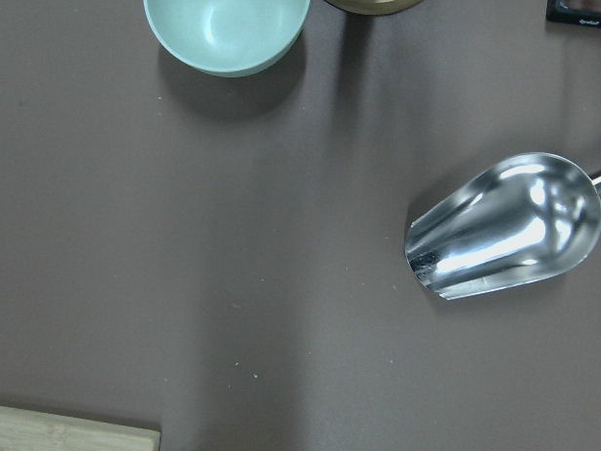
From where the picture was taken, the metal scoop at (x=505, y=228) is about 0.362 m away.
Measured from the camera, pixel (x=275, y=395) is 0.390 m away.
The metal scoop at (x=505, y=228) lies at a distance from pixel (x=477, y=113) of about 0.106 m.
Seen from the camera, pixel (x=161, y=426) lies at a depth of 0.395 m.
